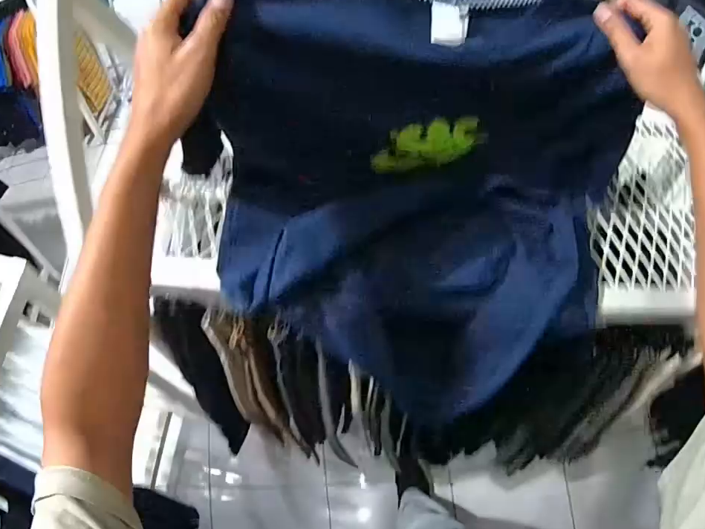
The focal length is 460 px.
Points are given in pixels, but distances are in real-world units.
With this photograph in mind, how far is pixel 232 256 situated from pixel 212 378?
34.4 cm

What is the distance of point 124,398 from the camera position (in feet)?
0.978

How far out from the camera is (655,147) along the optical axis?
2.055 ft

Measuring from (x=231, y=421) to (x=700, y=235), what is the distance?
836 mm

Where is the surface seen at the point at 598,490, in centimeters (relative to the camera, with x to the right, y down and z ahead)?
(83.4, 79.1, 127.3)

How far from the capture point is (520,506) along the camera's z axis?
1281 millimetres

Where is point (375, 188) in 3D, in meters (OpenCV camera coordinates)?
(0.026, -0.084, 0.503)

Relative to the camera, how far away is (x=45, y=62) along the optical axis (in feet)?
1.309

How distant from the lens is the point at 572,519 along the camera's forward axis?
1.235 m

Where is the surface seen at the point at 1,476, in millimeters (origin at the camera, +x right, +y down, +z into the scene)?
(-612, 372, 553)

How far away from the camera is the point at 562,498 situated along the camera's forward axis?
1.268 metres

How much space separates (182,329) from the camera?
27.67 inches

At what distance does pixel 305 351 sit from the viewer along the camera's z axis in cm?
64.6

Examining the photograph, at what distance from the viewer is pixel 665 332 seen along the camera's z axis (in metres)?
0.585
